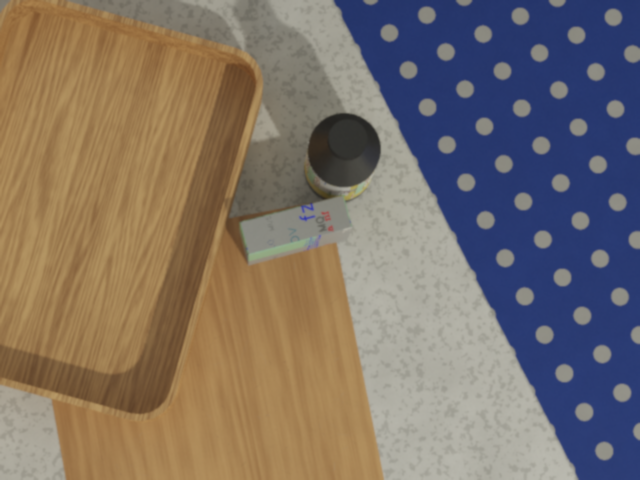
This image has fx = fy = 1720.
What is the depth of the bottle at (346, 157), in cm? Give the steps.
True size: about 5.7 cm
Edge pixels: (307, 150), (377, 164)
Size in pixels = sqrt((377 - 307)^2 + (164 - 150)^2) = 71 px
Depth = focal length * true size / size in pixels = 1720 * 5.7 / 71 = 138.1 cm
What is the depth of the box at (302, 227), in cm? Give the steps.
True size: about 8.7 cm
Edge pixels: (243, 243), (348, 216)
Size in pixels = sqrt((348 - 243)^2 + (243 - 216)^2) = 108 px
Depth = focal length * true size / size in pixels = 1720 * 8.7 / 108 = 138.6 cm
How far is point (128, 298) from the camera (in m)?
1.427
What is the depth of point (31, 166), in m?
1.438
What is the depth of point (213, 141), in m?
1.447
